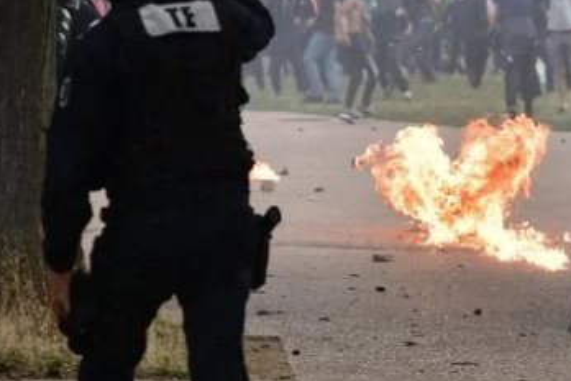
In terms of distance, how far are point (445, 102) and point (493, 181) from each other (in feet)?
69.9

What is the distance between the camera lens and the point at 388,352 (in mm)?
10411

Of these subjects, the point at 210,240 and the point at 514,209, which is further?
the point at 514,209

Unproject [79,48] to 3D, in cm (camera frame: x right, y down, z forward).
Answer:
(-52, -36, 625)

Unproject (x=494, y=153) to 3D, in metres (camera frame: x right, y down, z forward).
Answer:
(1.29, -0.23, 15.05)

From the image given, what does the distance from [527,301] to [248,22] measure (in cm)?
628

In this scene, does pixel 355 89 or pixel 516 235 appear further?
pixel 355 89

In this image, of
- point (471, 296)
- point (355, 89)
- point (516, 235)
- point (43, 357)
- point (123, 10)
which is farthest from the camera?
point (355, 89)

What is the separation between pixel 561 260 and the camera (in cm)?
1446

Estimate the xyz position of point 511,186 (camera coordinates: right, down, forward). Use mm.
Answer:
(1410, -26, 15222)

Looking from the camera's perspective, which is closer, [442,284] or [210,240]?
[210,240]

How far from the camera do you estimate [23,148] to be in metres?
10.2

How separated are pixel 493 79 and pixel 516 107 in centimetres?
1570

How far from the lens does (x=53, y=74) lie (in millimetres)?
10282

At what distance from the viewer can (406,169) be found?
1589 centimetres

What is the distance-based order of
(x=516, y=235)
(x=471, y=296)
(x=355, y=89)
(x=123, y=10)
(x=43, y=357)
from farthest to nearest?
(x=355, y=89) → (x=516, y=235) → (x=471, y=296) → (x=43, y=357) → (x=123, y=10)

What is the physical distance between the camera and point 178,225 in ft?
20.6

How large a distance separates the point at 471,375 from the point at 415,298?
2.53 meters

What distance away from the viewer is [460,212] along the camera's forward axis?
1546 cm

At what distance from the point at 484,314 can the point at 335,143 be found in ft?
45.6

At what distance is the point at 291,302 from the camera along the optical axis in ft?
39.5

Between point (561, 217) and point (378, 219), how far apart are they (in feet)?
4.55

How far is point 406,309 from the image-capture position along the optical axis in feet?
39.0
